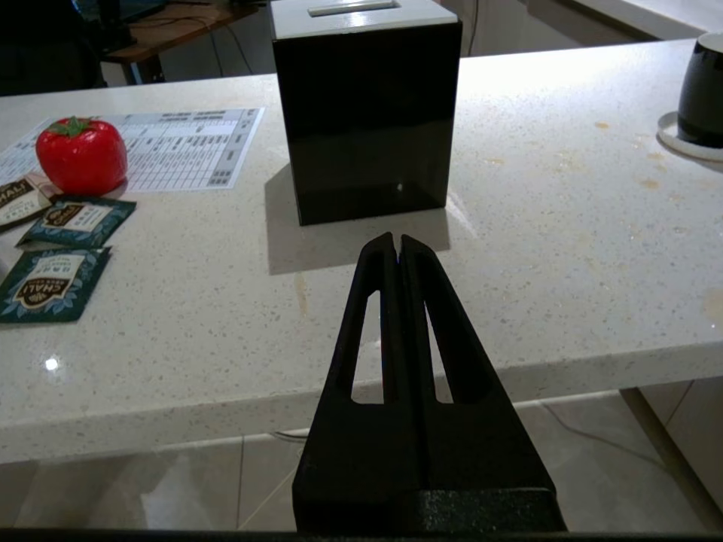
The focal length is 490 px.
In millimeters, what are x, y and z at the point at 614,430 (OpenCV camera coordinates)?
(630, 398, 1194)

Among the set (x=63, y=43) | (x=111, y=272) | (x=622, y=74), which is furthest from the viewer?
(x=63, y=43)

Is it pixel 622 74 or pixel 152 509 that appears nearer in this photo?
pixel 622 74

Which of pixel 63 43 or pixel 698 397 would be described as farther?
pixel 698 397

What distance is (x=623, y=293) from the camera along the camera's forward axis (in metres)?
0.355

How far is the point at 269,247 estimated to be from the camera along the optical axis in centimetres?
41.7

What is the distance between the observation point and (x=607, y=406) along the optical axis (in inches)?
48.89

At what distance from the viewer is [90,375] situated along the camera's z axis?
0.320 metres

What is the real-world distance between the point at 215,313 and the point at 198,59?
1575 millimetres

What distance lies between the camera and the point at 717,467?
986mm

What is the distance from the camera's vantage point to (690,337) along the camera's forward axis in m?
0.322

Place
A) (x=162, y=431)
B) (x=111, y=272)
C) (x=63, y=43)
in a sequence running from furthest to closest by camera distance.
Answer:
(x=63, y=43), (x=111, y=272), (x=162, y=431)

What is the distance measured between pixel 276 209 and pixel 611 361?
0.308m

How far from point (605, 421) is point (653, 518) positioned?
235mm

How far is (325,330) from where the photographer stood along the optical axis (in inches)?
13.44

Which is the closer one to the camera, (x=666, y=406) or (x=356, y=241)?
(x=356, y=241)

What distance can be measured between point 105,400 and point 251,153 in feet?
1.090

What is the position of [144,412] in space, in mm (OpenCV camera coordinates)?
(-136, 89, 300)

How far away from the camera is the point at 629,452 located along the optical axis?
115.5 cm

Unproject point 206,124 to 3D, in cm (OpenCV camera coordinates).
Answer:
(-19.8, -18.9, 62.3)

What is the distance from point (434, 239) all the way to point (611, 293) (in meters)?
0.143

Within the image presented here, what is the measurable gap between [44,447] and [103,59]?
1.056 m

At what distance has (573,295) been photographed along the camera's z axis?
35.6 cm
